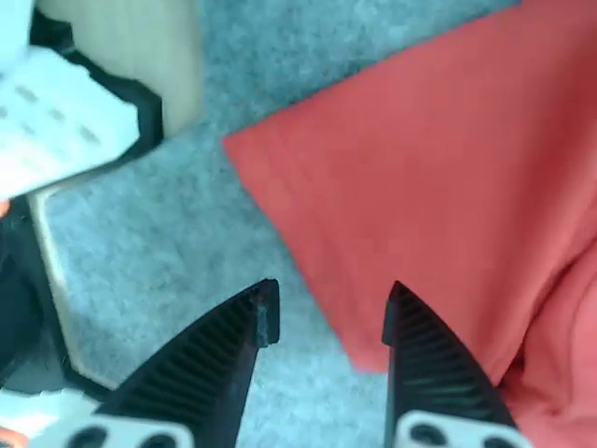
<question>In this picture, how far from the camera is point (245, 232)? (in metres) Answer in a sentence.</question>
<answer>Measured from the camera, point (245, 232) is 0.143 m away.</answer>
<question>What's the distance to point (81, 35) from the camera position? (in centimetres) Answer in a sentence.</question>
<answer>Seen from the camera, point (81, 35) lies at a depth of 11.7 cm.</answer>
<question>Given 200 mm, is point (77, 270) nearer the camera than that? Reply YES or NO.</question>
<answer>YES</answer>
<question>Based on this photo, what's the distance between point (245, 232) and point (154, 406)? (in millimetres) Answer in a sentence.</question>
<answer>The 3D distance between point (245, 232) and point (154, 406) comes to 70 mm.</answer>
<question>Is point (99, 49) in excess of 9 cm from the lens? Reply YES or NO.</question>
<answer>YES</answer>
